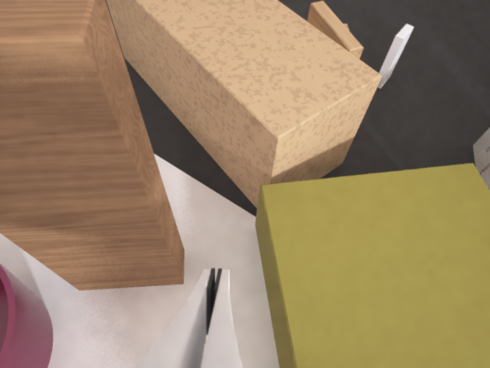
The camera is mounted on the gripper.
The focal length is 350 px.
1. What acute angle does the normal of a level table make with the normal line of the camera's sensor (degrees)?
32 degrees
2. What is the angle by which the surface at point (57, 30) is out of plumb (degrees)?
90 degrees
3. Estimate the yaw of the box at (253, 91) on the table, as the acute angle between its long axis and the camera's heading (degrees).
40 degrees
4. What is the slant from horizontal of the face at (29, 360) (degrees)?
84 degrees
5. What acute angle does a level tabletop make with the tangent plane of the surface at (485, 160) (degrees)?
90 degrees
